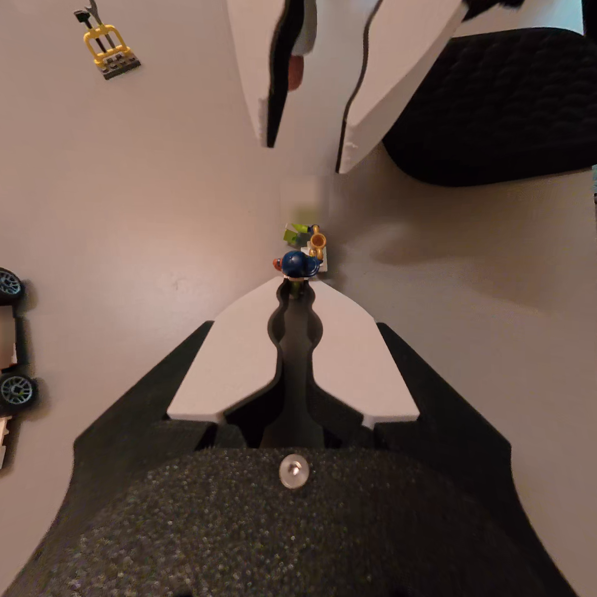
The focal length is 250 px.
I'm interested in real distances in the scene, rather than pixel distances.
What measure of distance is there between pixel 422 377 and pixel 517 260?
0.479 feet

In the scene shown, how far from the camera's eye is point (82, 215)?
0.563ft

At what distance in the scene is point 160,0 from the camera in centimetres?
24.0

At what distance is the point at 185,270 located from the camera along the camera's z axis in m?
0.160

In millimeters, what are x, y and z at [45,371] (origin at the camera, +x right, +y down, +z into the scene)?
(-143, 41, 142)

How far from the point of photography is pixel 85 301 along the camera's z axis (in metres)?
0.154

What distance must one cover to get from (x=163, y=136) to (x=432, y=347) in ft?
0.793

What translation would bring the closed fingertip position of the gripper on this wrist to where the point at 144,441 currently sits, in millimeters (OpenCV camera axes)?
(-34, 42, -87)

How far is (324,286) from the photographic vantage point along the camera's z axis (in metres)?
0.118

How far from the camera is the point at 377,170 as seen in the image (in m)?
0.183

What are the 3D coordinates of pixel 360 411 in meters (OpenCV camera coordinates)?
(0.016, 0.029, 0.064)

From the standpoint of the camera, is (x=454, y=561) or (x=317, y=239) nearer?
(x=454, y=561)

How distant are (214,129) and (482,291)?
0.734 feet

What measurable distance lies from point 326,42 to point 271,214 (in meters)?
0.183

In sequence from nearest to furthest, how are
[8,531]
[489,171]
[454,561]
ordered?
[454,561]
[8,531]
[489,171]

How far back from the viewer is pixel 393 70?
83 millimetres

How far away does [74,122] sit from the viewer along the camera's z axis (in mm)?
196

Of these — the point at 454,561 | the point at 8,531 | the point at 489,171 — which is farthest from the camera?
the point at 489,171

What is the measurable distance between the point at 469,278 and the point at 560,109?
0.138 m

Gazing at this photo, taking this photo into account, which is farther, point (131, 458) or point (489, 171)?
point (489, 171)

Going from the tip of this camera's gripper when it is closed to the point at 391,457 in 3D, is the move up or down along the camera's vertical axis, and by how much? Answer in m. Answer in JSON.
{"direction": "down", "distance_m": 0.042}

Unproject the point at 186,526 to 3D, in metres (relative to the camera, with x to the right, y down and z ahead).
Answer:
(-0.019, 0.038, 0.042)

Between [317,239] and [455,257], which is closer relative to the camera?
[317,239]

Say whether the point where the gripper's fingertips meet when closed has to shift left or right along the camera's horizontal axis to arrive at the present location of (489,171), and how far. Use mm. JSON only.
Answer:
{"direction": "right", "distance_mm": 131}

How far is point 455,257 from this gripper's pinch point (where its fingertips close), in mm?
107

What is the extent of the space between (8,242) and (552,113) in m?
0.376

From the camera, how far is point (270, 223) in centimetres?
17.1
